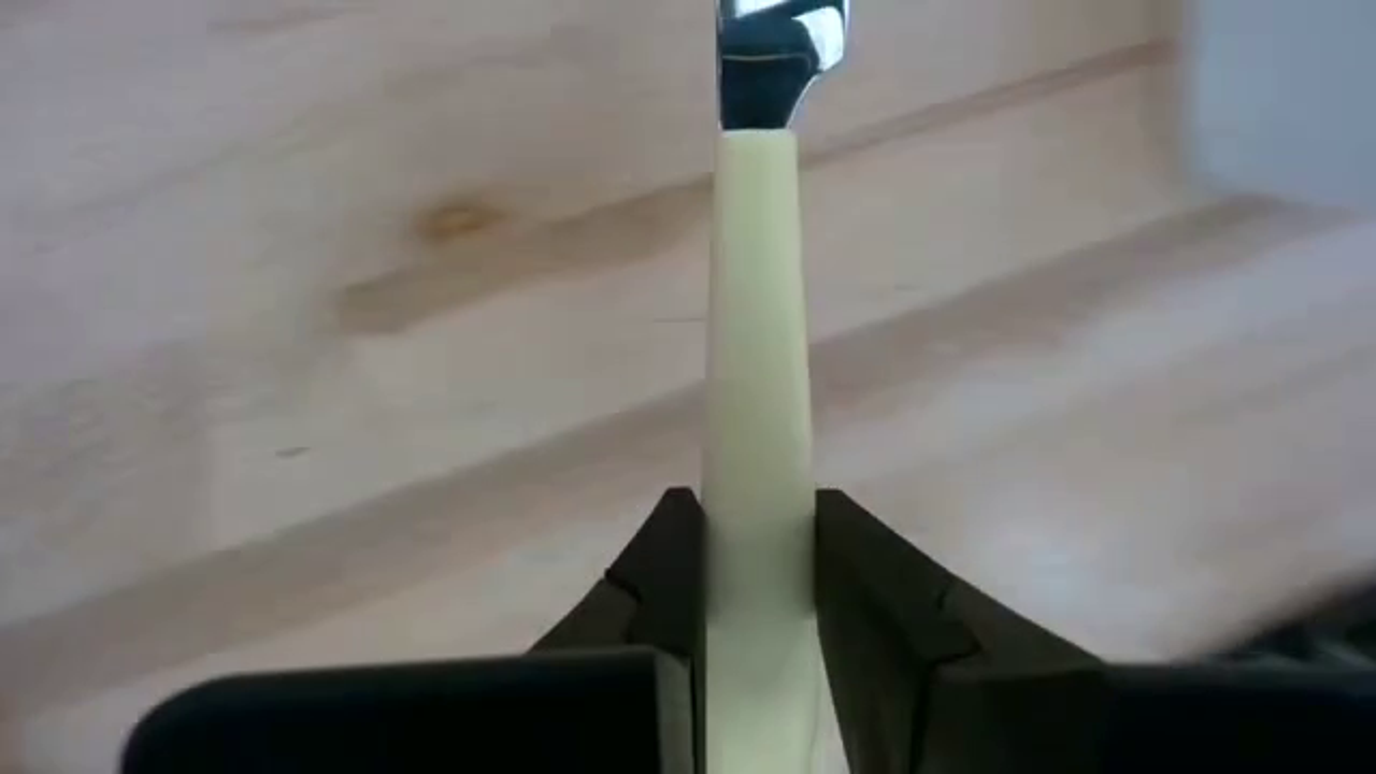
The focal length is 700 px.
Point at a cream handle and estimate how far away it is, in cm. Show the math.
Pixel: (757, 454)
Edge pixels: (705, 452), (810, 451)
Span in pixels = √((810 - 705)² + (452 - 451)²) = 105 px
True span ≈ 1.4 cm
Depth = focal length · true span / span in pixels = 700 · 1.4 / 105 = 9.3 cm
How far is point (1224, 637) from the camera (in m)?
0.273
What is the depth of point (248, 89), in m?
0.127
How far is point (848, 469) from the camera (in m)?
0.194
